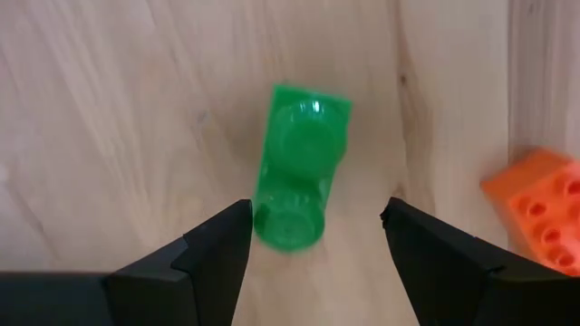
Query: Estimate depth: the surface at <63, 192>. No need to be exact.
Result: 14 cm.
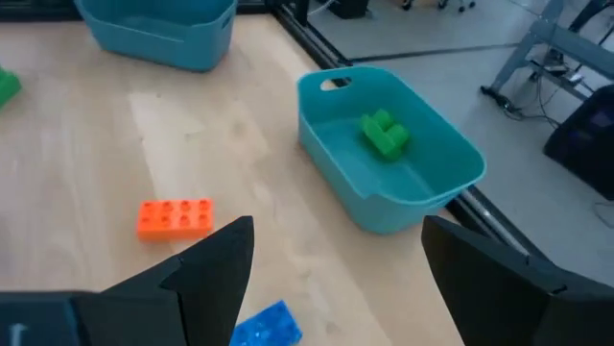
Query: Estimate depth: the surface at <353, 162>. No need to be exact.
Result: 39 cm.
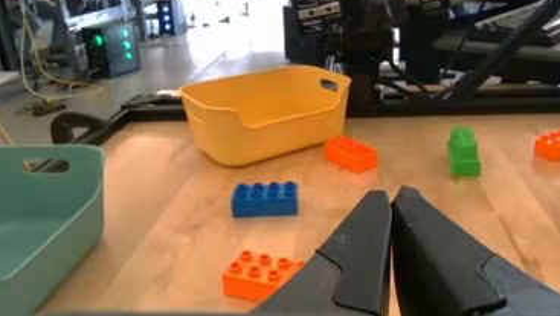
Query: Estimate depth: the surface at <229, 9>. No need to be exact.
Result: 537 cm.
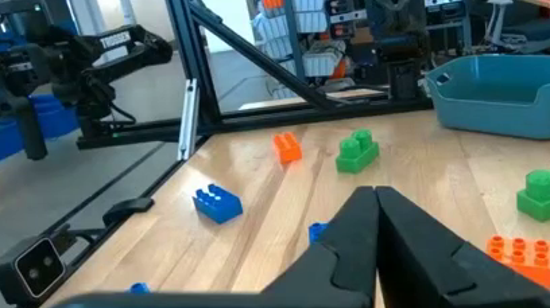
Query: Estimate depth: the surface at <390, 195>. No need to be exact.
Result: 10 cm.
